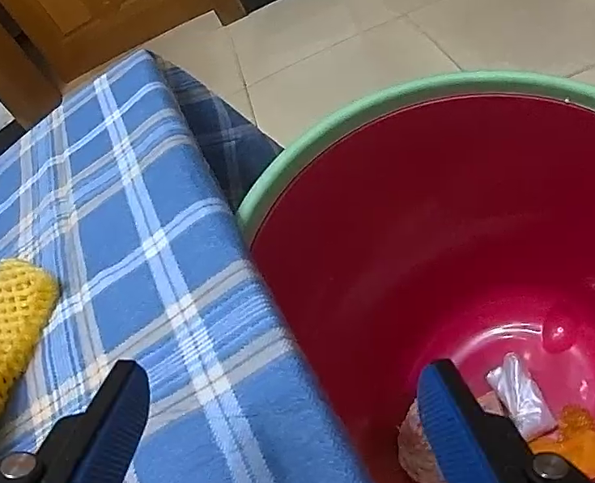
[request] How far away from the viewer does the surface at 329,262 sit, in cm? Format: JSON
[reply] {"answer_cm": 30}
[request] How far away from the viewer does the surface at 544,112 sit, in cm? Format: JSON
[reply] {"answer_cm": 23}
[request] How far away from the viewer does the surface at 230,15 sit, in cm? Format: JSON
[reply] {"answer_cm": 163}
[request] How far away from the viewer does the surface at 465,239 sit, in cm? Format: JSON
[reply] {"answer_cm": 33}
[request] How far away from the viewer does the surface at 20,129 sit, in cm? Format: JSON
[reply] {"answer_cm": 173}
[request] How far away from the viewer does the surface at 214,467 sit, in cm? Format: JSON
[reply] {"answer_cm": 15}
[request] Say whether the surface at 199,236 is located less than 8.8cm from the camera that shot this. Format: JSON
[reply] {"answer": false}
